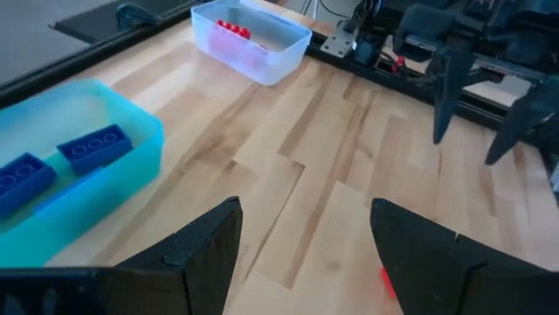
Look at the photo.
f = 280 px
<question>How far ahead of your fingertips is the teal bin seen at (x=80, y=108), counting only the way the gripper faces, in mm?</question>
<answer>225 mm.</answer>
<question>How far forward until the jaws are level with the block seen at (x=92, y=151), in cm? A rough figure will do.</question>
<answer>19 cm.</answer>
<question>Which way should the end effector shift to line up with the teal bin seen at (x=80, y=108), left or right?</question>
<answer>Left.</answer>
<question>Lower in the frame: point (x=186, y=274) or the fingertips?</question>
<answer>Point (x=186, y=274).</answer>
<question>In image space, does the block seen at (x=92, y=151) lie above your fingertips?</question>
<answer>Yes.</answer>
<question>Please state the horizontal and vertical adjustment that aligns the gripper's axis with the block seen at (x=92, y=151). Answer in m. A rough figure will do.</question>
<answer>0.22 m left / 0.04 m down.</answer>
